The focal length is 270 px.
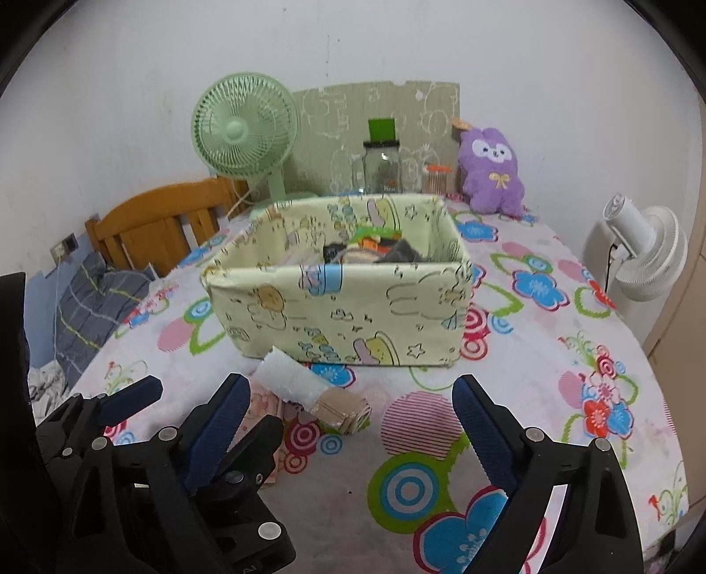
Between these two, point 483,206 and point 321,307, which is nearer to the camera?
point 321,307

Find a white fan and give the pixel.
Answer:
(639, 251)

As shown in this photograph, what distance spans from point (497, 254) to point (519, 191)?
220 mm

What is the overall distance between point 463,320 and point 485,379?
6.2 centimetres

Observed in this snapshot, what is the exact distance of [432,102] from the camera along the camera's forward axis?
1.547 ft

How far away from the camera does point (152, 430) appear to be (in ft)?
0.58

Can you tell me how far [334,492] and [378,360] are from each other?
0.11 m

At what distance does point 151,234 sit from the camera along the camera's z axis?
76.7 cm

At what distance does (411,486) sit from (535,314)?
0.711 feet

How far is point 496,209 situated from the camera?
46.0 cm

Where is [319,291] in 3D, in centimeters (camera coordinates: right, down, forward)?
(-2.0, -0.7, 17.1)

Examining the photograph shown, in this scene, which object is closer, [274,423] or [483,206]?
[274,423]

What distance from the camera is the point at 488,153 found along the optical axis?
17.25 inches

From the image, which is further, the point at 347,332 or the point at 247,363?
the point at 247,363

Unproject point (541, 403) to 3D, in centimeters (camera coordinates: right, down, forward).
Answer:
(15.1, 8.0, 16.5)

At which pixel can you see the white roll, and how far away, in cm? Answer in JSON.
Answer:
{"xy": [289, 377], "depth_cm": 19.6}

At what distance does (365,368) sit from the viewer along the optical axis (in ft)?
0.73

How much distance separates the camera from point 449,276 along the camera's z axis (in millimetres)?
154

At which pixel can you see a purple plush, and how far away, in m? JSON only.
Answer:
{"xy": [492, 172], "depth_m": 0.436}

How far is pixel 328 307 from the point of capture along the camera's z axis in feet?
0.59
